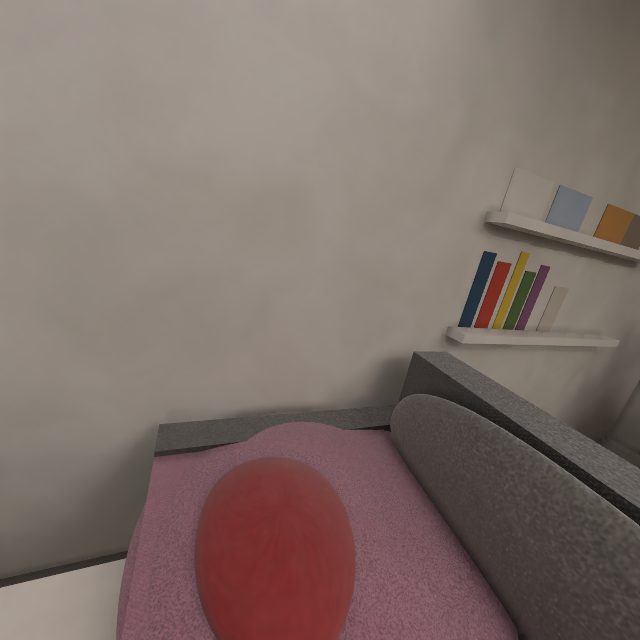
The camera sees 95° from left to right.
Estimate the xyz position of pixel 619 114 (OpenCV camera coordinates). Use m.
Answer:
(1.287, -0.883, 1.254)

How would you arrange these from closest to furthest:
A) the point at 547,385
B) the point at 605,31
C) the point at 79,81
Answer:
the point at 79,81
the point at 605,31
the point at 547,385

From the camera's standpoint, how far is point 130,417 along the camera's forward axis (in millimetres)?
953

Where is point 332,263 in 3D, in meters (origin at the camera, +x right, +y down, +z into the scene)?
(0.044, -0.197, 1.018)

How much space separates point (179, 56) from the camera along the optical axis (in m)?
0.691

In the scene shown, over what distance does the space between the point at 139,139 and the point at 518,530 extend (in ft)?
4.118

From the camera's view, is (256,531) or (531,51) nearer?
(256,531)

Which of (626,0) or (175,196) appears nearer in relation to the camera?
(175,196)

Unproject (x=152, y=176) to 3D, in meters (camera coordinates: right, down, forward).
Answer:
(-0.432, -0.370, 0.753)

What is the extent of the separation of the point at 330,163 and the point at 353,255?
30.1 cm

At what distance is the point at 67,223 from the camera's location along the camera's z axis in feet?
2.378

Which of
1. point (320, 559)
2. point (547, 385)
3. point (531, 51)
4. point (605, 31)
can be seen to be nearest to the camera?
point (320, 559)

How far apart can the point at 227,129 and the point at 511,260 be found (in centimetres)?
127.0

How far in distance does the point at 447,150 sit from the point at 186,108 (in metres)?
0.838

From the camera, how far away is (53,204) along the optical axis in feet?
2.307

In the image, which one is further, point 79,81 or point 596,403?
point 596,403

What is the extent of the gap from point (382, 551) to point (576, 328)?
1.792 meters

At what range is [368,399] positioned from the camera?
1.313m

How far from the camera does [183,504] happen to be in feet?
2.363

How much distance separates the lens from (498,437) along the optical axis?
2.405ft

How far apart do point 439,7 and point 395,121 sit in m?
0.315

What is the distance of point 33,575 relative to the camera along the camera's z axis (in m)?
1.012

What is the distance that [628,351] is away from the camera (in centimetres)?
207.0
